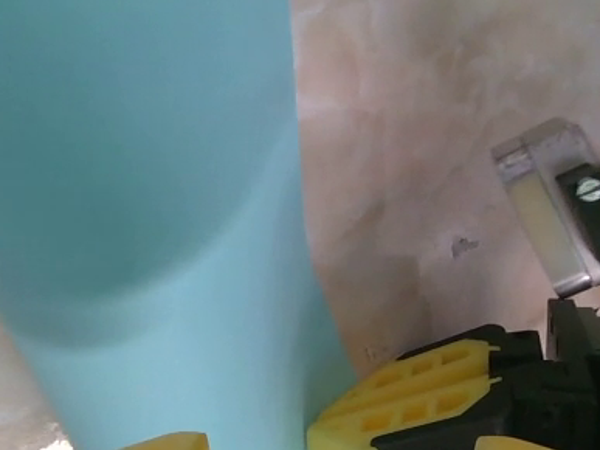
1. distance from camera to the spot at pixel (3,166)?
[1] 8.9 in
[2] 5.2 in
2
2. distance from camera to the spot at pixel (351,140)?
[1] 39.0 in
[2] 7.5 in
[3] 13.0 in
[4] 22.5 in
2
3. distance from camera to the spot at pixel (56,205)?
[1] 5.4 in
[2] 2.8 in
1
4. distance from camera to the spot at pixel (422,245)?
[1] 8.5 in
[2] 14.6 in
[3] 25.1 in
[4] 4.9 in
1
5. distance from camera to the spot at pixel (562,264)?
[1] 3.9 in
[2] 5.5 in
2
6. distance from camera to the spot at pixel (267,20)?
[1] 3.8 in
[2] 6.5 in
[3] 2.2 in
2
